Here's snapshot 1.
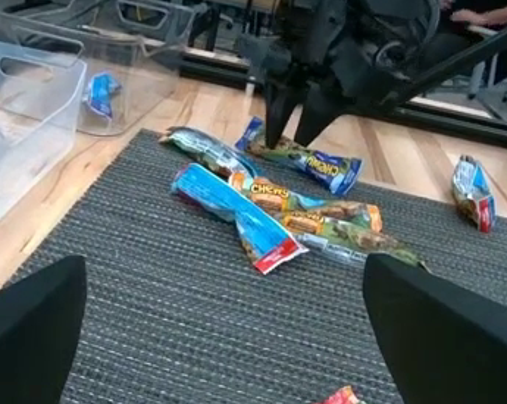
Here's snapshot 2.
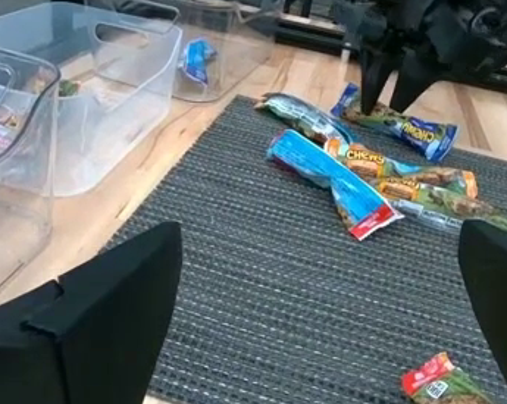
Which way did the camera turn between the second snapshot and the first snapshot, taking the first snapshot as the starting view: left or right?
left
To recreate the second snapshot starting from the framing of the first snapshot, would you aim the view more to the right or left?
left
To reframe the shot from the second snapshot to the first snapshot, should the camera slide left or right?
right
